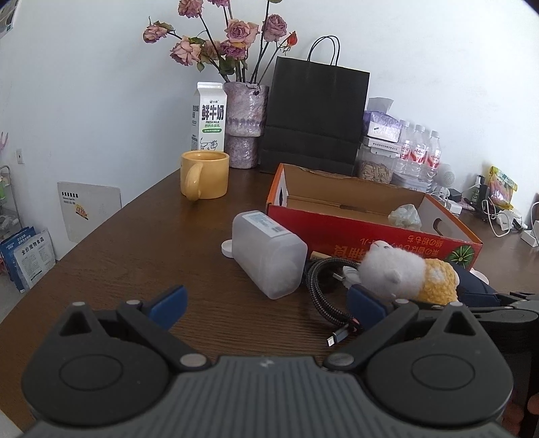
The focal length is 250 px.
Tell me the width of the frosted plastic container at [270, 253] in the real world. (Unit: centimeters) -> Roughly 6.3 centimeters.
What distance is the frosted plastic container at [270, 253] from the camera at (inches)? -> 9.2 inches.
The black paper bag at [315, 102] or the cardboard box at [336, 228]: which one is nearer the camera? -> Closer: the cardboard box
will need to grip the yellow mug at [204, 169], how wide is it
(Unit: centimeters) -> About 9.3 centimeters, judging by the image.
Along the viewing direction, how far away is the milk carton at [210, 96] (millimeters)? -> Approximately 556 millimeters.
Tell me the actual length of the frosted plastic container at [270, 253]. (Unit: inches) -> I make the frosted plastic container at [270, 253] about 3.9 inches.
